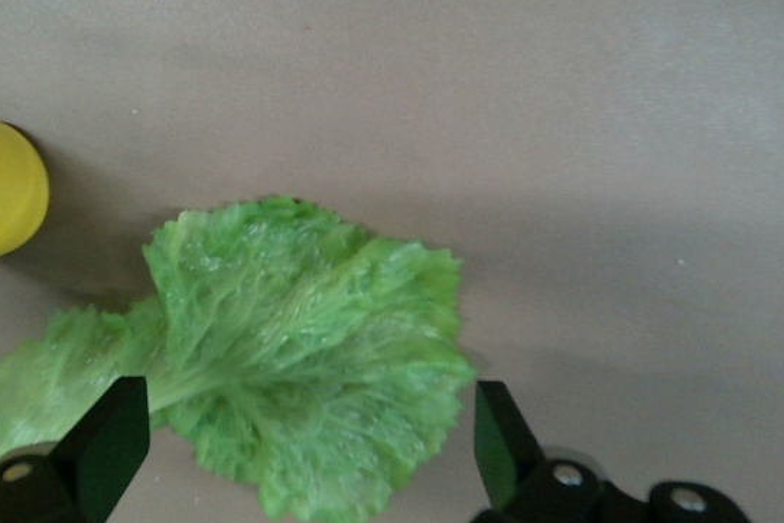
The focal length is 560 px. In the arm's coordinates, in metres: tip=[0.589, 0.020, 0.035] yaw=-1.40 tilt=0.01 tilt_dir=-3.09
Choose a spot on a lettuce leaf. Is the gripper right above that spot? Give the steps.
Lettuce leaf: pixel (276, 346)
Spot straight below the gripper: (319, 365)
Gap right in the picture ≈ -0.013 m
Gap up in the picture ≈ 0.008 m
Picture right, in the arm's axes = (cos(yaw), sin(yaw)) = (cos(-1.40), sin(-1.40)) = (0.170, -0.985)
Picture up, in the arm's axes = (-sin(yaw), cos(yaw)) = (0.985, 0.170)
Move = gap right × picture right + gap up × picture up = -0.013 × (0.170, -0.985) + 0.008 × (0.985, 0.170) = (0.006, 0.014) m
Goal = tip + move = (0.589, 0.020) + (0.006, 0.014) = (0.595, 0.034) m
Distance to move = √(0.006² + 0.014²) = 0.015 m
Lined up (within 0.02 m)? 0.015 < 0.02, so yes
